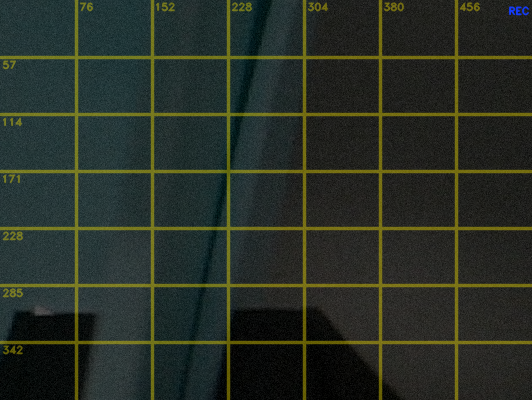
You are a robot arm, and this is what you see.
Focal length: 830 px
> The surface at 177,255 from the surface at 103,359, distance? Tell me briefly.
Just about 0.016 m.
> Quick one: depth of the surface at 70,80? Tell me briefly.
Roughly 0.191 m from the viewpoint.
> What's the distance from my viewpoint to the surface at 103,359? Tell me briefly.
0.079 m or so.
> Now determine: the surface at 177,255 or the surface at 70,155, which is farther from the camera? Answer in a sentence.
The surface at 70,155 is further away.
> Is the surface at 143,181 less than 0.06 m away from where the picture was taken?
No
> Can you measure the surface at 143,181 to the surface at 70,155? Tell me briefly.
About 0.117 m, straight-line.
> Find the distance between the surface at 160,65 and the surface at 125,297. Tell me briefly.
Estimated: 0.024 m.
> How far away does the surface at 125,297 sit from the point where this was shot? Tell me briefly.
Depth: 0.079 m.
